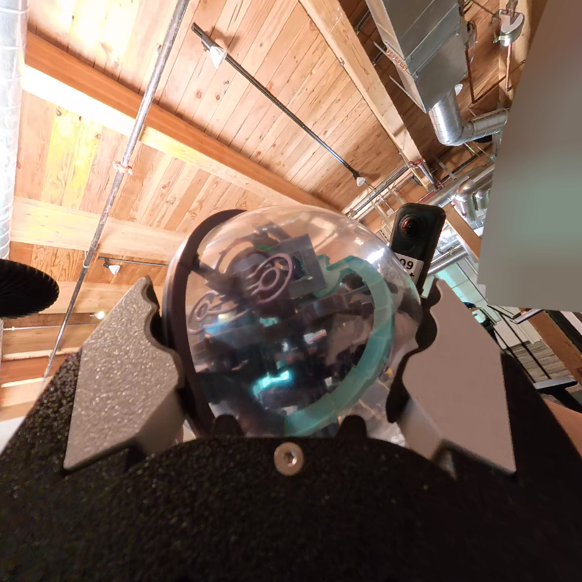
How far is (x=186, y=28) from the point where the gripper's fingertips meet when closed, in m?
2.302

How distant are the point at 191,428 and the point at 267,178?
9.256ft

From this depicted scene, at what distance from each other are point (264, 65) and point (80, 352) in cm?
254.8

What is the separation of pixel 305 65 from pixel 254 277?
104.32 inches

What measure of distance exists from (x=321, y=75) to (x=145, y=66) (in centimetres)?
138.3

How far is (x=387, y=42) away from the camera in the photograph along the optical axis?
5.020 ft

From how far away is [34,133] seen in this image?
5.714 ft

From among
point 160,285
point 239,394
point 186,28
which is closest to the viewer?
point 239,394

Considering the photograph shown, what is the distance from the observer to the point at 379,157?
10.721 feet

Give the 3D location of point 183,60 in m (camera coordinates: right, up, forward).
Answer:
(-0.751, 1.611, 1.706)

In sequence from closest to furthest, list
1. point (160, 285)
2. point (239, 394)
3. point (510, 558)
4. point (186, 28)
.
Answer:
1. point (510, 558)
2. point (239, 394)
3. point (186, 28)
4. point (160, 285)

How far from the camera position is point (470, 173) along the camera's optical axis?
3.129 m

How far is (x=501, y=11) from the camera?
1590 millimetres

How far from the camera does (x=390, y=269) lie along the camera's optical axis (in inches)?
5.12

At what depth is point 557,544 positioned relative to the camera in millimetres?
43

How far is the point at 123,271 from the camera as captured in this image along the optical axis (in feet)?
10.699

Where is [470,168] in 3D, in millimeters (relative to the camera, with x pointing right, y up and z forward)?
(2562, 1749, 3484)

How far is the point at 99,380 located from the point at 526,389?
120 mm

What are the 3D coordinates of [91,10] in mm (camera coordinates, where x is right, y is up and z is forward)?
(-1130, 1588, 1384)

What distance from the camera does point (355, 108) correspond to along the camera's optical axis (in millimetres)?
2517

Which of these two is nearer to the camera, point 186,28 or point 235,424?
point 235,424

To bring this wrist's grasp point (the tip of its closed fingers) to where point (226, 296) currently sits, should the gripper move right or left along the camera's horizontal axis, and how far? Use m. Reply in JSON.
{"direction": "left", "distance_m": 0.029}

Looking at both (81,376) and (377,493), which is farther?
(81,376)

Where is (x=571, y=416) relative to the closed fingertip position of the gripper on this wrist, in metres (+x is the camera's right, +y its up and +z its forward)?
(0.265, -0.134, 0.079)

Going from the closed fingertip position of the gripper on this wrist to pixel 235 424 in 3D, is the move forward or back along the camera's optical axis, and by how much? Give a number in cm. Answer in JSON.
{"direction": "back", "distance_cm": 9.3}

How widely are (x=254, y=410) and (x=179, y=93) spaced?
2.491 m

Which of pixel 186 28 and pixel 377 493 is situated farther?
pixel 186 28
